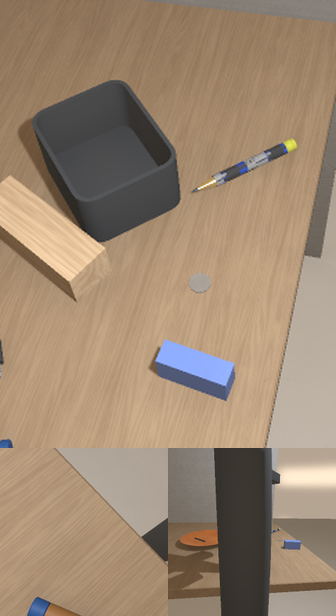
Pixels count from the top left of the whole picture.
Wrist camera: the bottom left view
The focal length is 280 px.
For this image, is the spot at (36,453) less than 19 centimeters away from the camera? No.
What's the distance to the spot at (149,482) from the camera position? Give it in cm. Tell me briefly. The depth of the spot at (149,482) is 103.0 centimeters.
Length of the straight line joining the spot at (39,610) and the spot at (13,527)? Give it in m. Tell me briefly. The straight-line distance between the spot at (39,610) and the spot at (13,527) is 0.077 meters.
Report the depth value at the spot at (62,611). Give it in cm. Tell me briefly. The camera sees the spot at (62,611) at a depth of 22.5 centimeters.
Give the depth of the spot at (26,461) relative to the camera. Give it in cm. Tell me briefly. Relative to the camera, the spot at (26,461) sits at a depth of 26.2 centimeters.
